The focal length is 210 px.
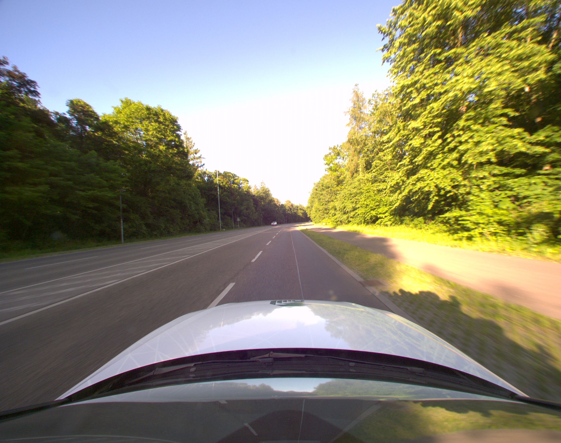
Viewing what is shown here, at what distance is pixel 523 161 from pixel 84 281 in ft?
74.2

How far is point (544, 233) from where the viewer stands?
7.74m

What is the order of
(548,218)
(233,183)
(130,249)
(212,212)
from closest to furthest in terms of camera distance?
(548,218), (130,249), (212,212), (233,183)

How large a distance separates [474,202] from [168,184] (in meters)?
30.1

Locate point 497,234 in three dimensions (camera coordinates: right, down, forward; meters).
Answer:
(9.39, 0.61, 9.24)

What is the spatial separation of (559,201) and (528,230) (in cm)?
180

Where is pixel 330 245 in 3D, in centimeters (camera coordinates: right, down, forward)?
(280, 154, 1284)

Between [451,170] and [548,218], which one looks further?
[451,170]

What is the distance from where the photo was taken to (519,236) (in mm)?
8107

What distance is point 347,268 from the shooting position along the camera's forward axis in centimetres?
691

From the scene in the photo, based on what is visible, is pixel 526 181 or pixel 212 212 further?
pixel 212 212

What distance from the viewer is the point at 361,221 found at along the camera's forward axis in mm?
26652

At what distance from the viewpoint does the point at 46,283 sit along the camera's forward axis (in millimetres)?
5903

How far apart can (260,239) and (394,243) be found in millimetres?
10567

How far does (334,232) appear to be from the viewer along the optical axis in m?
24.2

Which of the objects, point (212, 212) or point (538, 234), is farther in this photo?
point (212, 212)

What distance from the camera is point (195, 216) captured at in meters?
37.3

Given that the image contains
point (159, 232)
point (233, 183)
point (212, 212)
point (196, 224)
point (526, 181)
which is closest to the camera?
point (526, 181)

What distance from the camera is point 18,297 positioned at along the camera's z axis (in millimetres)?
4785

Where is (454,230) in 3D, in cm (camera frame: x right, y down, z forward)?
(985, 58, 1217)

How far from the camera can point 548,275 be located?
487 centimetres

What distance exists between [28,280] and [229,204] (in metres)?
47.6

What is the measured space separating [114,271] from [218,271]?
3.80 m
